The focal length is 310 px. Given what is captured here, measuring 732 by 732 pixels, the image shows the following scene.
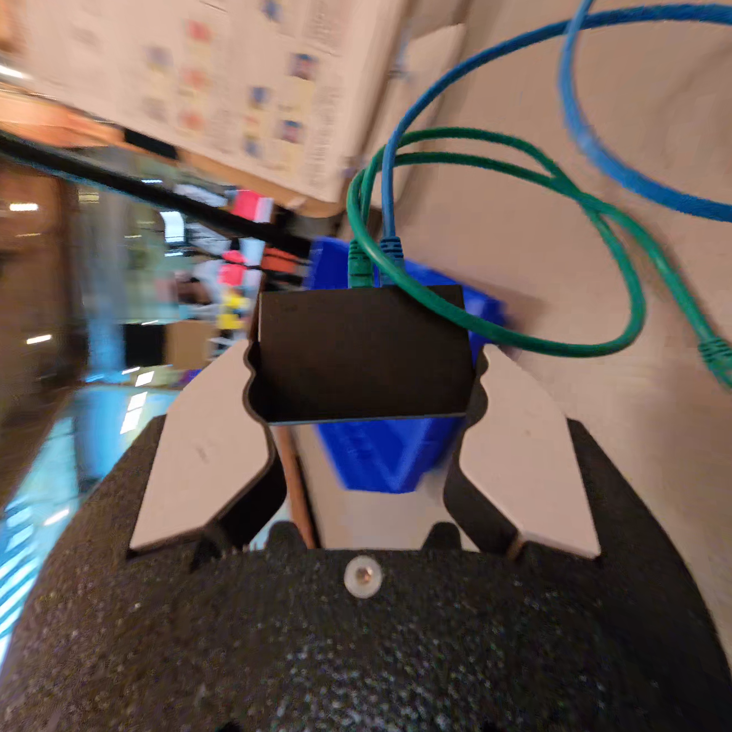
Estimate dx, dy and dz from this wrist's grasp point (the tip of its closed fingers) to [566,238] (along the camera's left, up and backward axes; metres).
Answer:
(-0.160, 0.091, -0.101)

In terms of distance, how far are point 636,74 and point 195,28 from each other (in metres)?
0.443

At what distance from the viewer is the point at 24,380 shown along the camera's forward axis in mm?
4957

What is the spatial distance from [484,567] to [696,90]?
30.3 cm

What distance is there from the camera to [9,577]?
13.846ft

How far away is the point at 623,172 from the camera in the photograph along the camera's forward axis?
0.452 ft

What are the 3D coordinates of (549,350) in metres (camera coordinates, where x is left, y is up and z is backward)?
(-0.073, 0.006, -0.122)

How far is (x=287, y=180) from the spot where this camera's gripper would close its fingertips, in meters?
0.355

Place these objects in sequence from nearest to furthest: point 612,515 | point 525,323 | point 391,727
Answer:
point 391,727 < point 612,515 < point 525,323

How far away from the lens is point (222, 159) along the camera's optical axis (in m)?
0.396

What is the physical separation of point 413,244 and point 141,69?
391 millimetres

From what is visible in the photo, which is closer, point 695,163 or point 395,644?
point 395,644

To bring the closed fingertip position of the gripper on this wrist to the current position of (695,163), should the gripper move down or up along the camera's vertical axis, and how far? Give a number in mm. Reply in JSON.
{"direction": "up", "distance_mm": 110}

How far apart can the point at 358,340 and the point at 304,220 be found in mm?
1779

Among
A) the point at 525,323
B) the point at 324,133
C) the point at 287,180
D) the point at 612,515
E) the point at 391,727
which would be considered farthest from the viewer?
the point at 287,180

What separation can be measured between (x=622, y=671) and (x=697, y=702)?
1.1 centimetres

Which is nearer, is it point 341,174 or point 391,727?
point 391,727

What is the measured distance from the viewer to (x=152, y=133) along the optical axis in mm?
396

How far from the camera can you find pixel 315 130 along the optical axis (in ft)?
1.219

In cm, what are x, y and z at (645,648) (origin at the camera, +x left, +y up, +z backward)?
(-4.1, -4.1, -4.5)

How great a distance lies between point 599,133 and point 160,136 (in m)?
0.485

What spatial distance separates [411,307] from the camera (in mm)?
125

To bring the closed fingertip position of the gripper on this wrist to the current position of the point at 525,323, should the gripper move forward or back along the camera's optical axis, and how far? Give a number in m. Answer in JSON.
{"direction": "forward", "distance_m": 0.122}

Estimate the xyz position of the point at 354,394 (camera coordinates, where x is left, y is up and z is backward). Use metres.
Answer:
(0.004, -0.011, -0.118)

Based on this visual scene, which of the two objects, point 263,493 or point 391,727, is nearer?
point 391,727

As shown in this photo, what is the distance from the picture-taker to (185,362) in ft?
6.091

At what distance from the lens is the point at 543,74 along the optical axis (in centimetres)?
28.1
